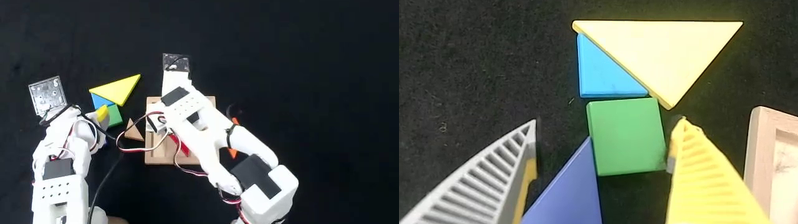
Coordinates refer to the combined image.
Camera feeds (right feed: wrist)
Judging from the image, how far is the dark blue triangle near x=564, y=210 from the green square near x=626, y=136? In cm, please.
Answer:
5 centimeters.
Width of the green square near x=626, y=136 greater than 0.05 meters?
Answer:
No.
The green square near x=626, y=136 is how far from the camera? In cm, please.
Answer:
17 centimeters.
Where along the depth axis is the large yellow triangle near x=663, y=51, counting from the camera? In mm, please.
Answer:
192 millimeters.
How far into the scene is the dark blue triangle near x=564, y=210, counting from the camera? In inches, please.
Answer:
6 inches.
